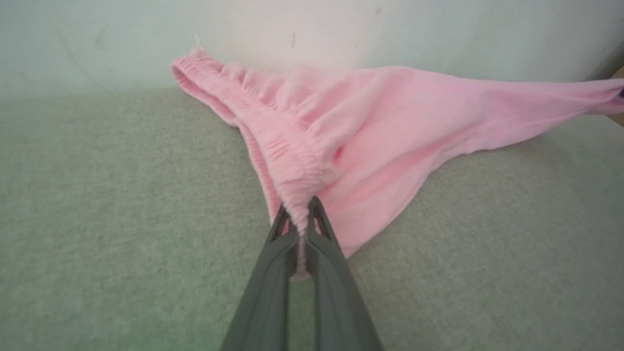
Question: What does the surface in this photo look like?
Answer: It is a plain, flat, grey-green surface.

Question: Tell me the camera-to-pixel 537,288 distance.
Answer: Roughly 5.2 inches.

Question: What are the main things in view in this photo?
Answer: Pink cloth, gripper jaws, flat surface, pale background

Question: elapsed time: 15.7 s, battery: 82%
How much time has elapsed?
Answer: The elapsed time is 15.7 seconds.

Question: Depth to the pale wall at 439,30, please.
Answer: It's 15.9 inches away.

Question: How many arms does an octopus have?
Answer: An octopus has eight arms.

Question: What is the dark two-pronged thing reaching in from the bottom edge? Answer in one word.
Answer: Gripper

